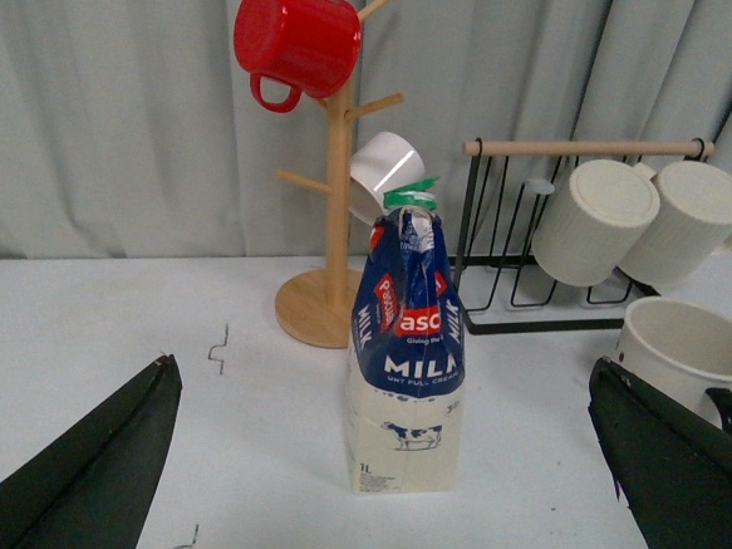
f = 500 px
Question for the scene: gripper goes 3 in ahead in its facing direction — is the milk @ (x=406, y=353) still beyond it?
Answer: Yes.
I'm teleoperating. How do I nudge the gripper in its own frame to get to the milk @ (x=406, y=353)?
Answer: 32 mm to the right, 109 mm down, 128 mm forward.
